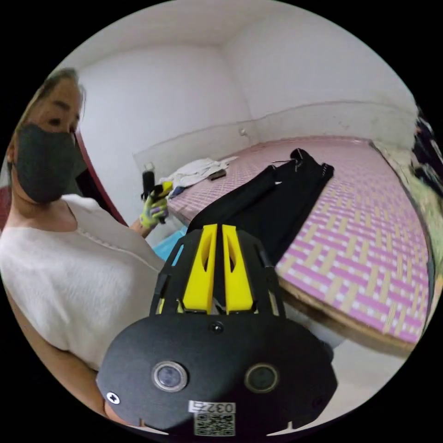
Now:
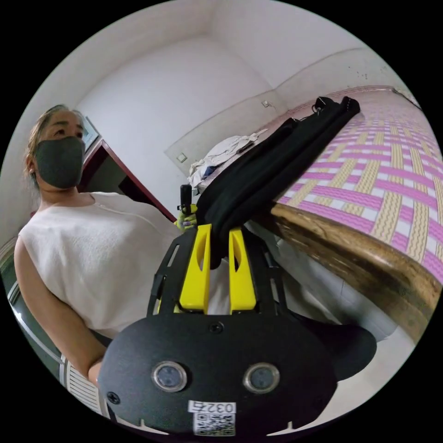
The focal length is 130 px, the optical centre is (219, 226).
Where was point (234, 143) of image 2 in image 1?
[206, 167]
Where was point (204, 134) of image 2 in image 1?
[176, 148]
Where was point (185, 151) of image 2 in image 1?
[154, 161]
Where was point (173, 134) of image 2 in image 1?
[147, 140]
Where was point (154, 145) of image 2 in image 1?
[125, 146]
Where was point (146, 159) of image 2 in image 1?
[112, 160]
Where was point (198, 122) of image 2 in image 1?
[174, 135]
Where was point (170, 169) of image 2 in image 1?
[135, 176]
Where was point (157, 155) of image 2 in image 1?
[125, 158]
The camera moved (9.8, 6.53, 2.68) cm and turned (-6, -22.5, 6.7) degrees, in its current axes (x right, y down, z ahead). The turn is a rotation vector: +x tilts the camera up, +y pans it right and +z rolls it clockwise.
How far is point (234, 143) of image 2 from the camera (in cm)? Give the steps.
Same point in image 1: (206, 167)
Lens distortion: too large to triangulate
Depth ~ 97.9 cm
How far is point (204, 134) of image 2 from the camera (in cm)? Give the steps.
Same point in image 1: (176, 148)
Lens distortion: too large to triangulate
Depth ~ 129.3 cm
